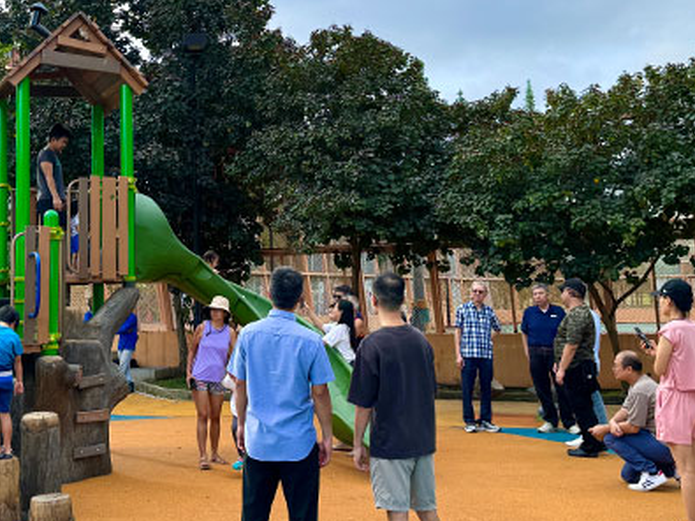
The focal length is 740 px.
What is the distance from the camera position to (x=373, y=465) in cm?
369

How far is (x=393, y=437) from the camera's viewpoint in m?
3.67

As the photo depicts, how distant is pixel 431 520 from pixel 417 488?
0.59 ft

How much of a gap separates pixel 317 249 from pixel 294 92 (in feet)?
9.79

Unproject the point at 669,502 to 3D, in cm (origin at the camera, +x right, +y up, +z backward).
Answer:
(252, -191, -613)

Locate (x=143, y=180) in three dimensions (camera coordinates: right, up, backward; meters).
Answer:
(-4.07, 1.60, -14.44)

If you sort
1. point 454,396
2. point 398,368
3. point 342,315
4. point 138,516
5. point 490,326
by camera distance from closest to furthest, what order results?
point 398,368, point 138,516, point 342,315, point 490,326, point 454,396

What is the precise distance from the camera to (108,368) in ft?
23.3

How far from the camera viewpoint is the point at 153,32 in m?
15.1

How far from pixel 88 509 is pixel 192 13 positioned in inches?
456

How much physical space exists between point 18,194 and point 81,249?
769 mm

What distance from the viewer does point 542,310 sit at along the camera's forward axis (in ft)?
31.8

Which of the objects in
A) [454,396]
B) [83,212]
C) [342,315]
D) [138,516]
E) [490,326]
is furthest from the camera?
[454,396]

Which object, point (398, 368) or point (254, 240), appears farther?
point (254, 240)

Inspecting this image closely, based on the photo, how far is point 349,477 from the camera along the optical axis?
7092 mm

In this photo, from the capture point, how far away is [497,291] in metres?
18.9

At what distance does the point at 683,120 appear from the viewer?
11265 mm

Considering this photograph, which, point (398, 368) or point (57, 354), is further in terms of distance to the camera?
point (57, 354)

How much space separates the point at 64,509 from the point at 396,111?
379 inches

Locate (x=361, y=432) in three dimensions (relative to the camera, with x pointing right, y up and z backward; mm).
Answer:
(67, -880, -3806)

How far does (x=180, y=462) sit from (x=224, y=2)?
10.4 meters

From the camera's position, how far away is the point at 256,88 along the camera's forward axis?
14.6 meters
